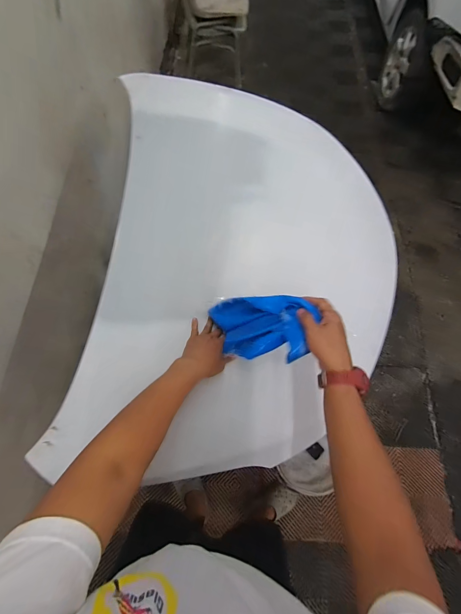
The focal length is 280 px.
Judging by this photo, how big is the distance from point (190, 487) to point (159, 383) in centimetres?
100.2

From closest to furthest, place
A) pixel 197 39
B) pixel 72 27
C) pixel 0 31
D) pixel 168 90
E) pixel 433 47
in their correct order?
pixel 0 31 → pixel 168 90 → pixel 72 27 → pixel 433 47 → pixel 197 39

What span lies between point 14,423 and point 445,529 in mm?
1774

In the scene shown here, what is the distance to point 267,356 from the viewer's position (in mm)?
675

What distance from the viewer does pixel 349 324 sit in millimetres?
837

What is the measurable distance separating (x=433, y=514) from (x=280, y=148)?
1700 mm

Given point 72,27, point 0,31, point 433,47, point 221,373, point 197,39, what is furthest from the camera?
point 197,39

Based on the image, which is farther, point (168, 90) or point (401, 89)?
point (401, 89)

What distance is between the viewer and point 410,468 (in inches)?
52.35

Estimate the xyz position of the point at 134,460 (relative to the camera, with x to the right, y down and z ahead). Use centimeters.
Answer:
(-12.5, 20.2, 36.7)

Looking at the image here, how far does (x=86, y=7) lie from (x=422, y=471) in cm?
256.7

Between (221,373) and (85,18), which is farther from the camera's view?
(85,18)

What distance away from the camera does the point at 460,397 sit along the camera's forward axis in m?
1.589

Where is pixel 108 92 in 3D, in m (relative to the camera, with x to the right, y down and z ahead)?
(-0.625, -1.098, 1.461)

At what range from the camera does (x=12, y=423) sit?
90.9 centimetres

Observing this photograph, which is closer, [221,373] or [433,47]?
[221,373]

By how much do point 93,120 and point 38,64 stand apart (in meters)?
0.457

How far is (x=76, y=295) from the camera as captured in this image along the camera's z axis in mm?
1209

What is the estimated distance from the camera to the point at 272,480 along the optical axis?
1.220 m

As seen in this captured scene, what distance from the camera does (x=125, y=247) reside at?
2.476 ft

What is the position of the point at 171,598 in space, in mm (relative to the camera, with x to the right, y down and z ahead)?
(-61, 303, 289)

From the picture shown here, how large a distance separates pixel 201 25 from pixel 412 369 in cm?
257.7

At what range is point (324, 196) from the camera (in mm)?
997
